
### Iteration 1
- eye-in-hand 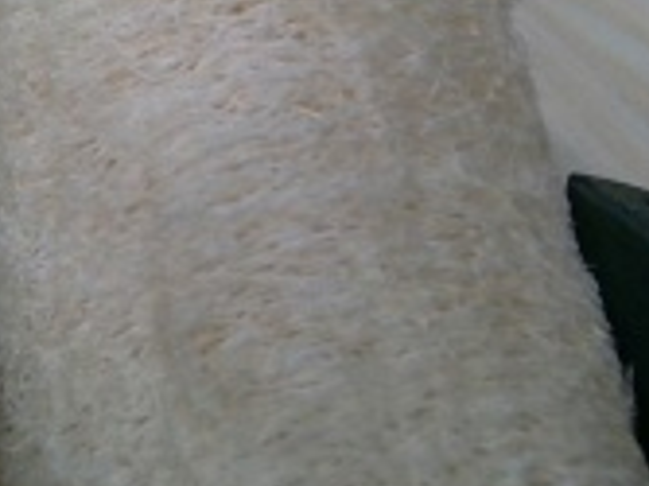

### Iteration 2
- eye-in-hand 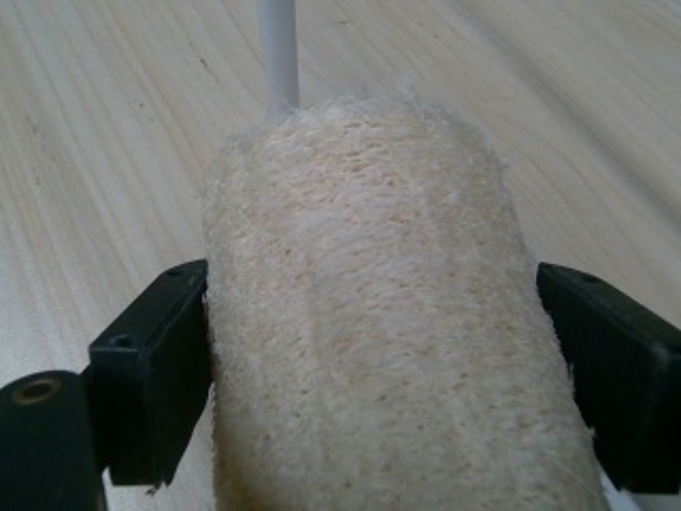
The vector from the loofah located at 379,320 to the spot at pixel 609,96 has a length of 15 cm.
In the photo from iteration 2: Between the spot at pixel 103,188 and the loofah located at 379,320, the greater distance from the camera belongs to the spot at pixel 103,188.
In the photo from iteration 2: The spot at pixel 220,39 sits 17 cm from the camera.
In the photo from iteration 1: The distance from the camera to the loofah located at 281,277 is 7 cm.
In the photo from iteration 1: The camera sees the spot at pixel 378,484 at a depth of 6 cm.
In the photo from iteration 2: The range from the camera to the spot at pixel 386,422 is 6 cm.
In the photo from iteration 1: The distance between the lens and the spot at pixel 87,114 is 7 cm.
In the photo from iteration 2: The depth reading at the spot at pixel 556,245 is 14 cm.
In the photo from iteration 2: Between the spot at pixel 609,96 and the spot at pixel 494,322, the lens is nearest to the spot at pixel 494,322.
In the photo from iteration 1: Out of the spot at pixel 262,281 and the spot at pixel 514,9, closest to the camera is the spot at pixel 262,281.
